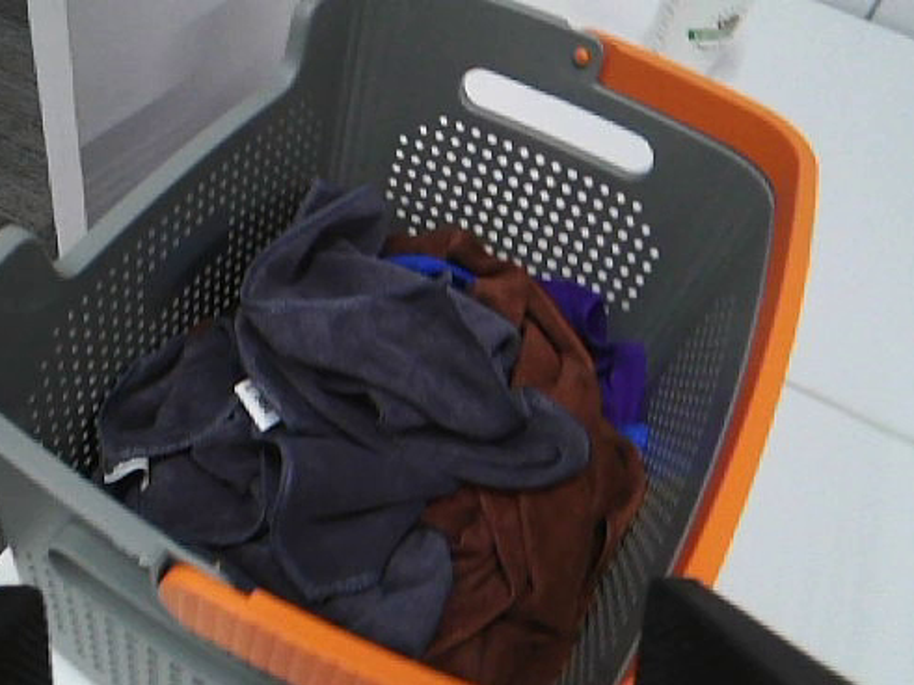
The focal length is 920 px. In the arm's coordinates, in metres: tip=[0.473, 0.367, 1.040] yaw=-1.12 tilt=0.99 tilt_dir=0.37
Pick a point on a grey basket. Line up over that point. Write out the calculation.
Grey basket: pixel (105, 615)
Where the gripper would land: below the picture
Error right in the picture ≈ -0.054 m
Error up in the picture ≈ 0.085 m
Picture right, in the arm's axes = (cos(yaw), sin(yaw)) = (cos(-1.12), sin(-1.12)) = (0.436, -0.900)
Picture up, in the arm's axes = (-sin(yaw), cos(yaw)) = (0.900, 0.436)
Move = error right × picture right + error up × picture up = -0.054 × (0.436, -0.900) + 0.085 × (0.900, 0.436) = (0.053, 0.086) m
New position = tip + move = (0.473, 0.367) + (0.053, 0.086) = (0.526, 0.453) m
Length of the move = √(0.053² + 0.086²) = 0.101 m
Already lined up (within 0.02 m)? 0.101 ≥ 0.02, so no
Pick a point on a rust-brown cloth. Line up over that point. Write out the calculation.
Rust-brown cloth: pixel (531, 538)
Where the gripper would land: below the picture
Error right in the picture ≈ 0.125 m
Error up in the picture ≈ 0.150 m
Picture right, in the arm's axes = (cos(yaw), sin(yaw)) = (cos(-1.12), sin(-1.12)) = (0.436, -0.900)
Picture up, in the arm's axes = (-sin(yaw), cos(yaw)) = (0.900, 0.436)
Move = error right × picture right + error up × picture up = 0.125 × (0.436, -0.900) + 0.150 × (0.900, 0.436) = (0.190, -0.047) m
New position = tip + move = (0.473, 0.367) + (0.190, -0.047) = (0.663, 0.320) m
Length of the move = √(0.190² + (-0.047)²) = 0.196 m
Already lined up (within 0.02 m)? 0.196 ≥ 0.02, so no
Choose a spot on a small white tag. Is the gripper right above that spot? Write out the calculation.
Small white tag: pixel (255, 404)
Where the gripper would land: below the picture
Error right in the picture ≈ -0.005 m
Error up in the picture ≈ 0.211 m
Picture right, in the arm's axes = (cos(yaw), sin(yaw)) = (cos(-1.12), sin(-1.12)) = (0.436, -0.900)
Picture up, in the arm's axes = (-sin(yaw), cos(yaw)) = (0.900, 0.436)
Move = error right × picture right + error up × picture up = -0.005 × (0.436, -0.900) + 0.211 × (0.900, 0.436) = (0.188, 0.096) m
New position = tip + move = (0.473, 0.367) + (0.188, 0.096) = (0.661, 0.463) m
Length of the move = √(0.188² + 0.096²) = 0.211 m
Lined up (within 0.02 m)? 0.211 ≥ 0.02, so no
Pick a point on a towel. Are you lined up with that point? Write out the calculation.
Towel: pixel (365, 401)
Where the gripper would land: below the picture
Error right in the picture ≈ 0.046 m
Error up in the picture ≈ 0.211 m
Picture right, in the arm's axes = (cos(yaw), sin(yaw)) = (cos(-1.12), sin(-1.12)) = (0.436, -0.900)
Picture up, in the arm's axes = (-sin(yaw), cos(yaw)) = (0.900, 0.436)
Move = error right × picture right + error up × picture up = 0.046 × (0.436, -0.900) + 0.211 × (0.900, 0.436) = (0.210, 0.051) m
New position = tip + move = (0.473, 0.367) + (0.210, 0.051) = (0.683, 0.418) m
Length of the move = √(0.210² + 0.051²) = 0.216 m
Lined up (within 0.02 m)? 0.216 ≥ 0.02, so no
